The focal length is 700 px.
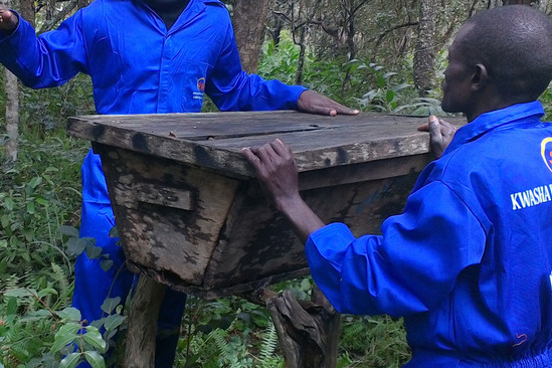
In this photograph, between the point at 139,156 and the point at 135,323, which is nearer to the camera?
the point at 139,156

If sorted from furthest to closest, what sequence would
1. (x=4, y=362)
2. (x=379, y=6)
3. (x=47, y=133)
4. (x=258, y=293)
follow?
(x=379, y=6) → (x=47, y=133) → (x=4, y=362) → (x=258, y=293)

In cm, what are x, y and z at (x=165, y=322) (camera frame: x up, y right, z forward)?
(-50, -40, 254)

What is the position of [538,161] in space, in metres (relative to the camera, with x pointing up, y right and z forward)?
(0.05, 0.57, 1.64)

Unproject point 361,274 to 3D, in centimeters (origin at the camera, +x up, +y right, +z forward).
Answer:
(-19, 18, 154)

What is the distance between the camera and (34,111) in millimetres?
5389

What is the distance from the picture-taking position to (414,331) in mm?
1711

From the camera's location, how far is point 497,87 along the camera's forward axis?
5.63 feet

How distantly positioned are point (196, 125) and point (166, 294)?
753mm

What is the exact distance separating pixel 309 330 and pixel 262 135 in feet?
1.71

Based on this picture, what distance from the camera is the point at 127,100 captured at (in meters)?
2.48

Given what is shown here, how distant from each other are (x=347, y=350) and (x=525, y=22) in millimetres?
2165

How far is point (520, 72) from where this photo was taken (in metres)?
1.69

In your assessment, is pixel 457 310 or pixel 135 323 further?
pixel 135 323

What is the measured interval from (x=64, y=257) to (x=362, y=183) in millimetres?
1727

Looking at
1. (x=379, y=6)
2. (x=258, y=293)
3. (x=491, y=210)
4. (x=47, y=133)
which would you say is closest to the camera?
(x=491, y=210)

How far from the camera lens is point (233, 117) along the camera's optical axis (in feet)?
7.56

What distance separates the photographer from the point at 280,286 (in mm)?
3597

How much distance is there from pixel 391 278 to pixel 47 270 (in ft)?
7.35

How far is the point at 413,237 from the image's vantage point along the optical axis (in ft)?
4.99

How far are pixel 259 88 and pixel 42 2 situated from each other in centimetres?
632

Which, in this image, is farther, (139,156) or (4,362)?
(4,362)

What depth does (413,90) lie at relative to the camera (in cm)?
541
